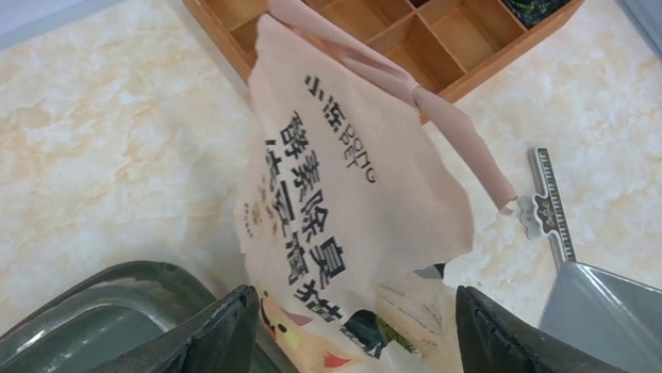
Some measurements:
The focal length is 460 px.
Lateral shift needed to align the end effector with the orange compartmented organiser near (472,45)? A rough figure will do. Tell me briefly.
128mm right or so.
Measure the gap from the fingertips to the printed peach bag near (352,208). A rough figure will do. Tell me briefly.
Looks like 74mm.
